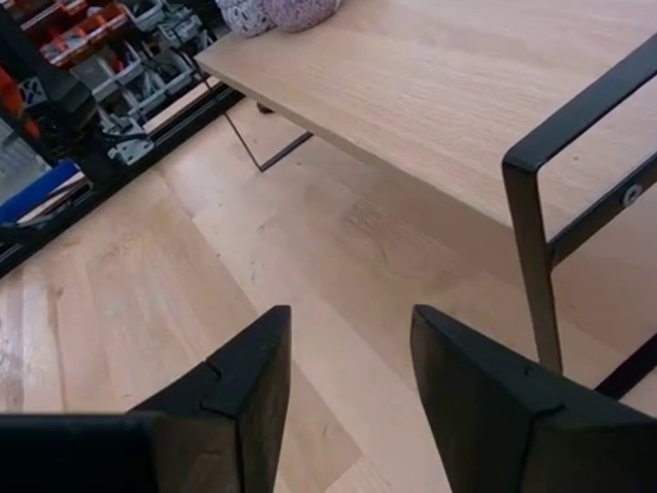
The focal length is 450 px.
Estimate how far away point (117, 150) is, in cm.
69.1
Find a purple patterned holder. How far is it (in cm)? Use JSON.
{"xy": [297, 18], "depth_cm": 33.9}
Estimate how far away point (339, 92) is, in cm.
25.4
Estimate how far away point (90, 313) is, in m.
0.488
